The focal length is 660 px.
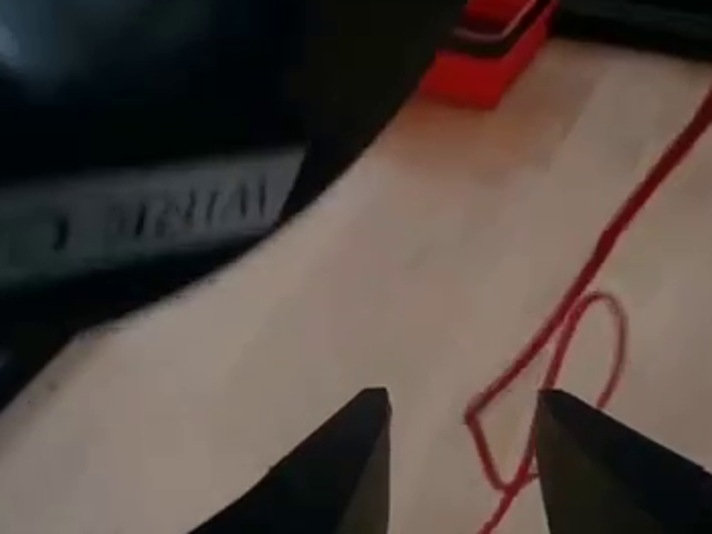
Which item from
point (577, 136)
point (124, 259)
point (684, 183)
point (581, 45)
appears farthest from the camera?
point (581, 45)

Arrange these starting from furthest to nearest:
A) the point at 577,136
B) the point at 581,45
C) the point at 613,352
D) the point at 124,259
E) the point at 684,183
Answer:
the point at 581,45, the point at 577,136, the point at 684,183, the point at 613,352, the point at 124,259

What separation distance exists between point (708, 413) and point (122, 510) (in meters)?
0.241

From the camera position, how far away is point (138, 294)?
62 millimetres

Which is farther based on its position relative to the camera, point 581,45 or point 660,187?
point 581,45

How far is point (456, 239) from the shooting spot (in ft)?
1.112

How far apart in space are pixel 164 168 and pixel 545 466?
72 millimetres

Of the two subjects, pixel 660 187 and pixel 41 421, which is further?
pixel 660 187

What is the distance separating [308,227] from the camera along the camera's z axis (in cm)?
36.1

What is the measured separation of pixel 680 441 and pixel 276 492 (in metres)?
0.229

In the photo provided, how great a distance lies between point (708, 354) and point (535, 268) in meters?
0.089

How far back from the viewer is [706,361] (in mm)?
268

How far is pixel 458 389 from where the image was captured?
0.913ft

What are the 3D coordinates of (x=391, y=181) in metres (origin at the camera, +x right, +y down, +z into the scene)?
(0.021, -0.049, 0.378)

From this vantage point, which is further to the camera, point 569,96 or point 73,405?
point 569,96

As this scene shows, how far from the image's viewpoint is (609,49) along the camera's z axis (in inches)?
17.22

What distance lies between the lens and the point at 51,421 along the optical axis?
299mm

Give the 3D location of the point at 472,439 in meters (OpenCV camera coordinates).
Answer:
(0.048, 0.071, 0.261)

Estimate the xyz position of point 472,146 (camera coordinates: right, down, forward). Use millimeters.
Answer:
(69, -71, 389)

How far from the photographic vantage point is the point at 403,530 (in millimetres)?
240

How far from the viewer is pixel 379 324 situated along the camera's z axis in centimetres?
30.9

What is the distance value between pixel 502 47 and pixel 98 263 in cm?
35.6
